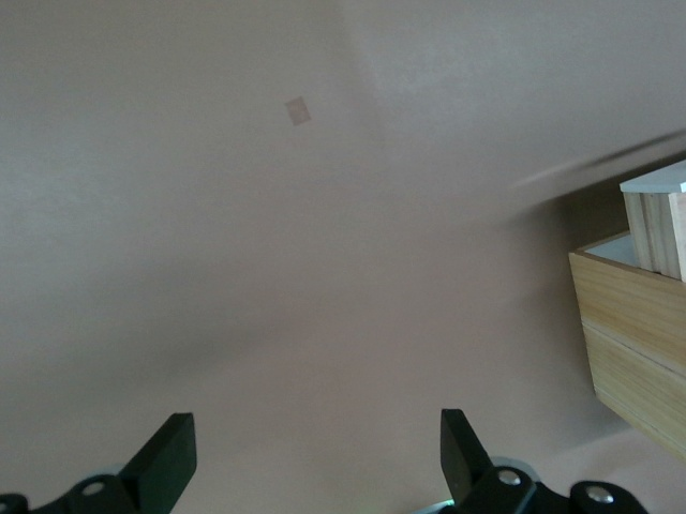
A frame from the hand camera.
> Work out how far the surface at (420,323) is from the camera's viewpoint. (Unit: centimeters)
60.0 cm
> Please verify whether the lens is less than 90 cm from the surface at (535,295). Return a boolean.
true
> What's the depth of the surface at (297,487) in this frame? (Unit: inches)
25.2 in
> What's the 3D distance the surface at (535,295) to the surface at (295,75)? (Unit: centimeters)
45.2 cm
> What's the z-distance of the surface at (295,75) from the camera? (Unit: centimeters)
50.7 cm
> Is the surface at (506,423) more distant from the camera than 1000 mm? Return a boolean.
false
